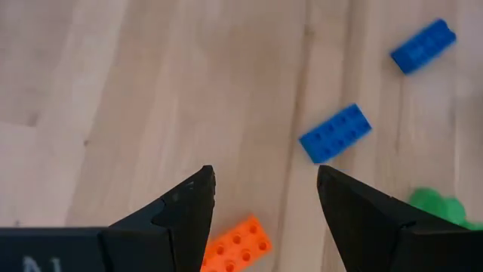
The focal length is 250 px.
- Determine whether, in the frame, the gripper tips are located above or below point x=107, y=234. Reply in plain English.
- The gripper tips appear above point x=107, y=234 in the frame.
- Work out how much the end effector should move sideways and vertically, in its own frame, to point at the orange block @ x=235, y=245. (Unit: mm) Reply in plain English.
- You'd move 17 mm left and 97 mm down.
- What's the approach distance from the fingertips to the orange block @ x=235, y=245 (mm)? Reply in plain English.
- Close to 63 mm.
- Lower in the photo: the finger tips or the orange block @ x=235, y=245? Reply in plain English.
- The orange block @ x=235, y=245 is lower in the photo.
